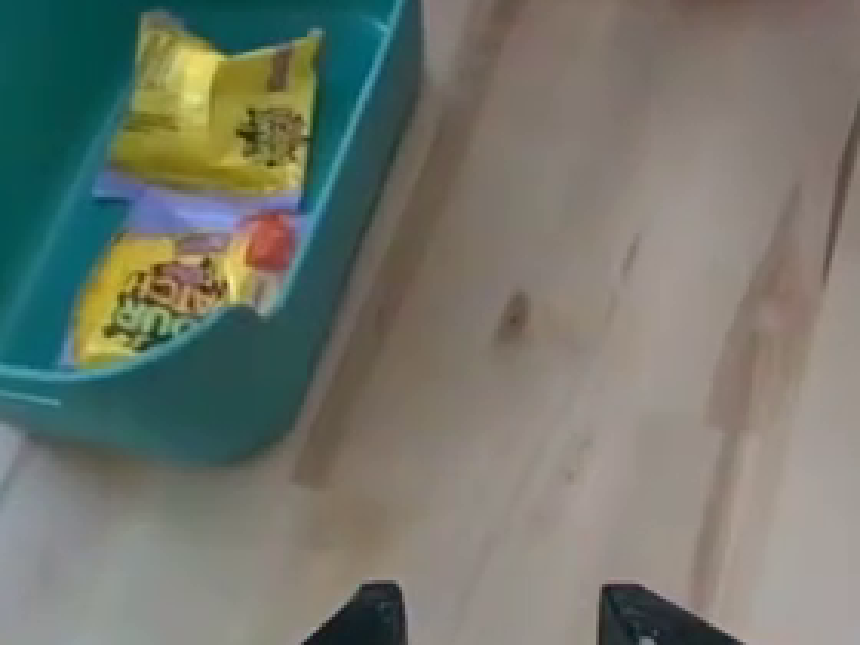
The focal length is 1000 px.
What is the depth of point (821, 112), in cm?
30.5
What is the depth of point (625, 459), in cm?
27.3
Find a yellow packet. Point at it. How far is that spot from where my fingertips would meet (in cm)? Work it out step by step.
Where the fingertips would meet: pixel (506, 626), depth: about 11.0 cm
Yellow packet: pixel (216, 124), depth: about 32.4 cm
Ahead = object depth - fingertip depth = 32.4 - 11.0 = 21.4 cm
Right of the fingertips: about -7.5 cm
Down from the fingertips: about -12.6 cm
Distance = sqrt(ahead^2 + right^2 + down^2) = sqrt(21.4^2 + (-7.5)^2 + (-12.6)^2) = 25.9 cm
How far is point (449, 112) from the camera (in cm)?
33.8
